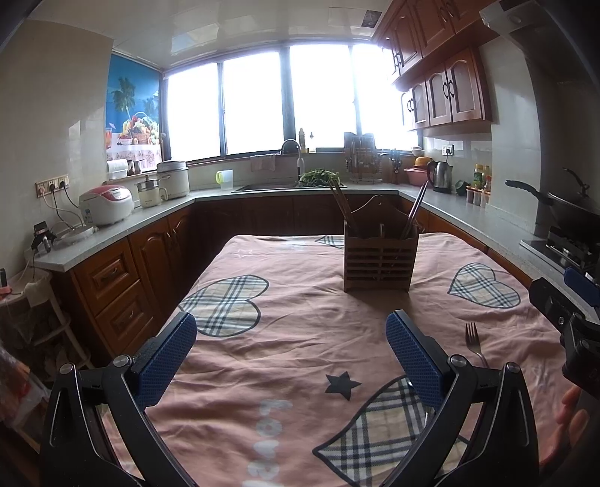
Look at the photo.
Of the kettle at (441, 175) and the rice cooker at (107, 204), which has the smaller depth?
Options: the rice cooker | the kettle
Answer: the rice cooker
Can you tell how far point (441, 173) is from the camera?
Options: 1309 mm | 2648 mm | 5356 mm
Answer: 1309 mm
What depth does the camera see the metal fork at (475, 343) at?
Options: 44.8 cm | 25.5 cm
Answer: 25.5 cm
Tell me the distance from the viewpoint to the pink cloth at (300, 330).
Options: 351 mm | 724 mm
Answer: 351 mm
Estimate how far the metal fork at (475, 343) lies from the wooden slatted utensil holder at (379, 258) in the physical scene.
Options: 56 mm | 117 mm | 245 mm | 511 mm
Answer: 245 mm
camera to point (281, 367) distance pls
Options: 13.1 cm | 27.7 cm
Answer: 27.7 cm
